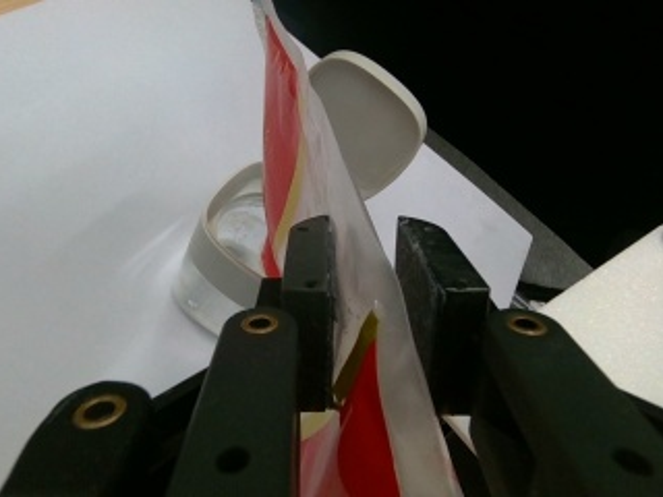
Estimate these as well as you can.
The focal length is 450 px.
Looking at this photo, would you say the spot at column 38, row 36 is nearer to the camera than the spot at column 442, row 301?
1. No
2. Yes
Answer: 1. No
Tell me which of the spot at column 237, row 67 and the spot at column 202, row 317 sits nearer to the lens.
1. the spot at column 202, row 317
2. the spot at column 237, row 67
Answer: 1. the spot at column 202, row 317
Please tell me whether the spot at column 494, row 473 or the spot at column 226, row 150 is farther from the camera.
1. the spot at column 494, row 473
2. the spot at column 226, row 150
Answer: 2. the spot at column 226, row 150
Tell me the distance from the viewpoint to the spot at column 100, row 158.
1. 195 mm
2. 333 mm
3. 115 mm
Answer: 2. 333 mm
How much distance lies between the spot at column 100, row 158 and the spot at column 442, row 301, point to point?
1. 153 mm
2. 329 mm
Answer: 2. 329 mm
